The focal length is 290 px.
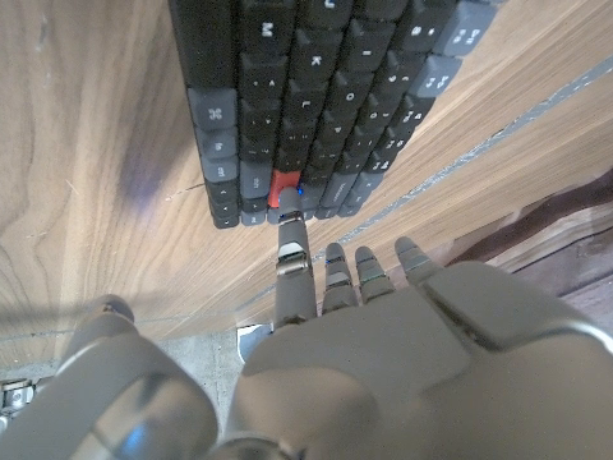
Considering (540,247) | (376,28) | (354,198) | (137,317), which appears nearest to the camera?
(376,28)

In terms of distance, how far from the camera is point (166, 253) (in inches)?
10.42

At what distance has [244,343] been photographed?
813 mm

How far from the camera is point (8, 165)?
0.461ft

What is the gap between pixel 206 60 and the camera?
98mm

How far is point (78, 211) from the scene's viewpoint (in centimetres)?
18.3

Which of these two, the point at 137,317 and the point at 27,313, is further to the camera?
the point at 137,317

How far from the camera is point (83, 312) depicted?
14.00 inches

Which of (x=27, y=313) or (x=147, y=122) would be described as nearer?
(x=147, y=122)

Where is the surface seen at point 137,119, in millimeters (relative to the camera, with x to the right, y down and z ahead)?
(-78, -47, 135)

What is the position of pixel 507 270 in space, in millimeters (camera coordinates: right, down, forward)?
(289, 54, 403)

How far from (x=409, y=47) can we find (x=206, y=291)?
0.373 metres

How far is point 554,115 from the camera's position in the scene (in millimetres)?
216

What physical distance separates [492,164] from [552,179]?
0.145m

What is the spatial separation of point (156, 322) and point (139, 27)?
0.497 meters

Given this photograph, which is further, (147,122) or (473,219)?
(473,219)

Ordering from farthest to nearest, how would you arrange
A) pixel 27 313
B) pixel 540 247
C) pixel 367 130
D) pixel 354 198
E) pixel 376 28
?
pixel 540 247 > pixel 27 313 > pixel 354 198 > pixel 367 130 > pixel 376 28

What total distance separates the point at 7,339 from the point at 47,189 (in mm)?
359

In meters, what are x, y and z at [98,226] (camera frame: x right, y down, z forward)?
(-0.144, -0.002, 0.203)

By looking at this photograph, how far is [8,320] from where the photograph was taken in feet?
1.045

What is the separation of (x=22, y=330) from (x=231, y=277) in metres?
0.258

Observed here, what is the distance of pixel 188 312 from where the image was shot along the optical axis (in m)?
0.489

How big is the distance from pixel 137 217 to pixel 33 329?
300mm
